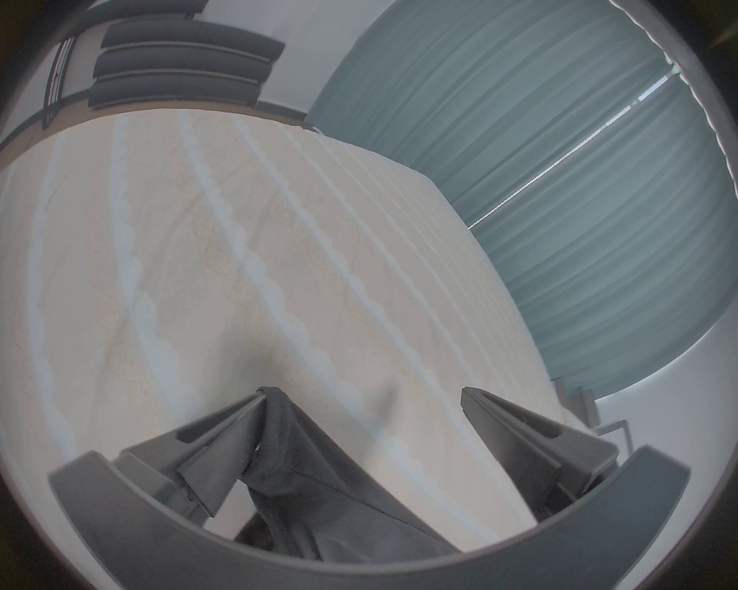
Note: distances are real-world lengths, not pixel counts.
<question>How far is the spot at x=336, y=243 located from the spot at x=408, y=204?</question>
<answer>Approximately 29.0 cm.</answer>
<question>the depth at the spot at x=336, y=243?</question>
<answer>Approximately 19.5 cm.</answer>
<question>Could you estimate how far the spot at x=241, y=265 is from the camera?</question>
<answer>Approximately 12.2 cm.</answer>
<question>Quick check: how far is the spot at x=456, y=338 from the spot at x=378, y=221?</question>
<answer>Approximately 19.9 cm.</answer>
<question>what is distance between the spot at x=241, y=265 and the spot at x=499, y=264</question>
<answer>Approximately 133.9 cm.</answer>
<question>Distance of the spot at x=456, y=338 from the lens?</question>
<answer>Approximately 25.8 cm.</answer>
